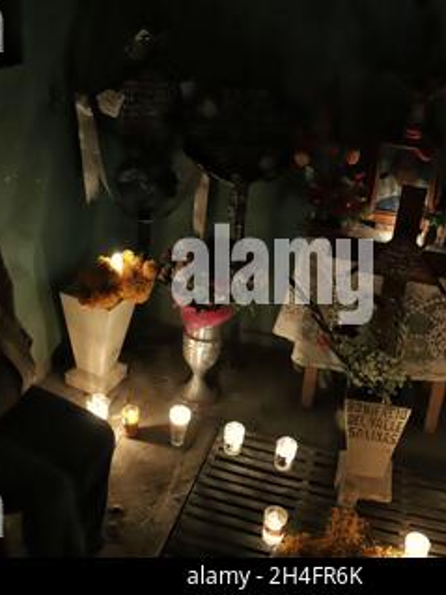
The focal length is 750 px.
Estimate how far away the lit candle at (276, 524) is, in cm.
325.2
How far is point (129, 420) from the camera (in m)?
3.86
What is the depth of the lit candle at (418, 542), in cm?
319.7
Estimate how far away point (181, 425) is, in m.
3.80
